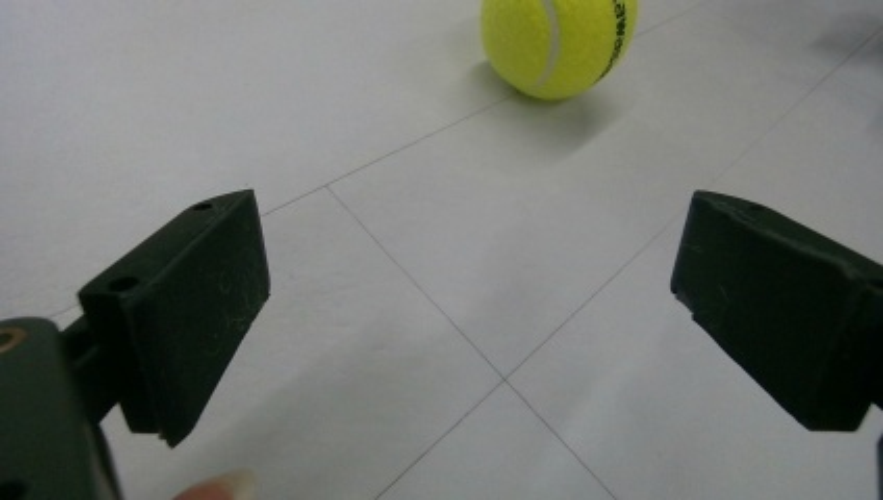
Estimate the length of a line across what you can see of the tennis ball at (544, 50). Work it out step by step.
Physical span ≈ 5.7 cm
Edge pixels: (486, 50), (625, 50)
Apparent span = 625 - 486 = 139 px
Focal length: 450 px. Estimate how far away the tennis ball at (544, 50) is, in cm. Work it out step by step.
Depth = focal length * physical span / apparent span = 450 * 5.7 / 139 = 18.5 cm
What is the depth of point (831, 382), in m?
0.07
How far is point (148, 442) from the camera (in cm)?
10.8
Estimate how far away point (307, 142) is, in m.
0.18
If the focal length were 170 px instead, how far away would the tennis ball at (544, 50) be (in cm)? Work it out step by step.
Depth = focal length * physical span / apparent span = 170 * 5.7 / 139 = 7.0 cm
